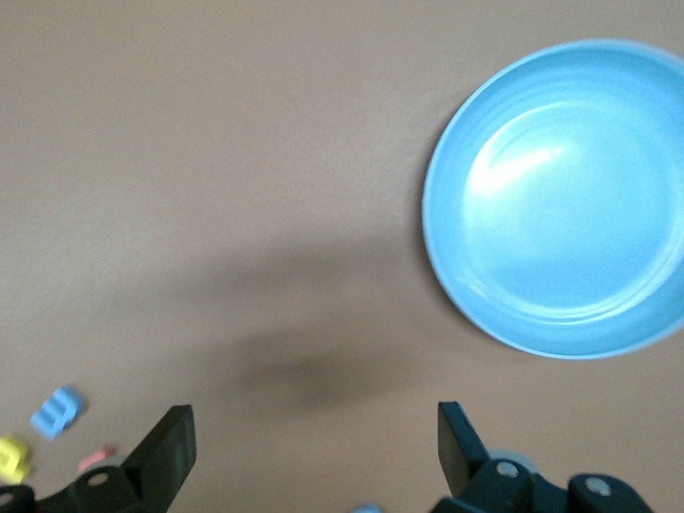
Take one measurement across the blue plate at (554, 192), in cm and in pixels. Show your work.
Physical span ≈ 19.4 cm
Edge pixels: (553, 47), (553, 356)
Span in the image = 356 − 47 = 309 px
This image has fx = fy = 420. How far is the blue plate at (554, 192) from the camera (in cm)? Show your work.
Depth = focal length × physical span ÷ span in the image = 420 × 19.4 ÷ 309 = 26.4 cm
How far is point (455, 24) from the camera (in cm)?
27.5
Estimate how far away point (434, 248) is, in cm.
27.0
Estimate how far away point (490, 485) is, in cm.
9.8
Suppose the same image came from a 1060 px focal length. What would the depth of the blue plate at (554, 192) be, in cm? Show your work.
Depth = focal length × physical span ÷ span in the image = 1060 × 19.4 ÷ 309 = 66.6 cm
